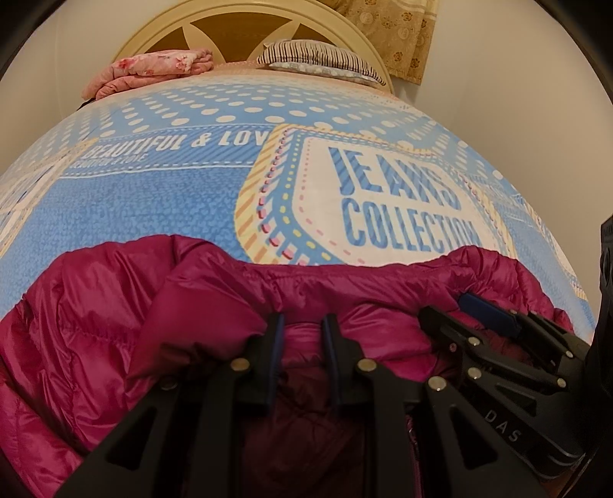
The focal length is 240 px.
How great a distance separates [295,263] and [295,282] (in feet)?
0.10

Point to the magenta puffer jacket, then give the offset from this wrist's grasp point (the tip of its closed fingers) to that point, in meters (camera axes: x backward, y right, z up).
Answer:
[114,344], offset (0.043, -0.096, -0.009)

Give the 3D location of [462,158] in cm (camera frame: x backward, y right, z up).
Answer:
(-39.2, 36.0, 22.5)

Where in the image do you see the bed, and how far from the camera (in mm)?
(153, 207), 162 mm

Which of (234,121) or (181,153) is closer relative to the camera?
(181,153)

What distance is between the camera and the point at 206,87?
1.497 feet

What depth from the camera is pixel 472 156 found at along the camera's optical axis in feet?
1.44

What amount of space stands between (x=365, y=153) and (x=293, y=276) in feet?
0.75

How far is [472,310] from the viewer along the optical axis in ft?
0.45

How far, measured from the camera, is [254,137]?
0.852 feet

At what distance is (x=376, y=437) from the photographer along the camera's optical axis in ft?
0.15

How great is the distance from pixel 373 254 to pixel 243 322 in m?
0.11

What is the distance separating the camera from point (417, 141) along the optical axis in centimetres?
37.1

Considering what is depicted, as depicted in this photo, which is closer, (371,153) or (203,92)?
(371,153)

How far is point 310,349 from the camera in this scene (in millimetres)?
108

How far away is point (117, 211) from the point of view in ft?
0.50

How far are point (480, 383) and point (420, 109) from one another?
5.992 ft

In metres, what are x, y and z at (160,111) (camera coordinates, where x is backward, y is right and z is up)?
(-0.321, -0.265, 0.283)

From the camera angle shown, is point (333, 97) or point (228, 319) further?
point (333, 97)
